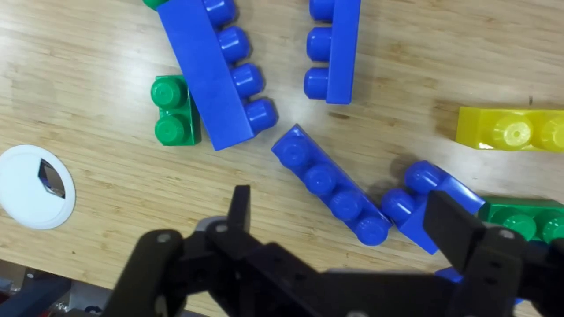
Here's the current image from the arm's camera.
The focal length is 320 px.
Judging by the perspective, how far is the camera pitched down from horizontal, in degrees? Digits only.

77

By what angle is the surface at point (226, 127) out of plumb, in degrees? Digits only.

89

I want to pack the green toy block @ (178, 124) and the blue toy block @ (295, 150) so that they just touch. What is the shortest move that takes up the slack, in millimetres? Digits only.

69

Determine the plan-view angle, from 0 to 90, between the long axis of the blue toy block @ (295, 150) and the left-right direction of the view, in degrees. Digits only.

45

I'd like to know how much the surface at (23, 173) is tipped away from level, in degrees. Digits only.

0

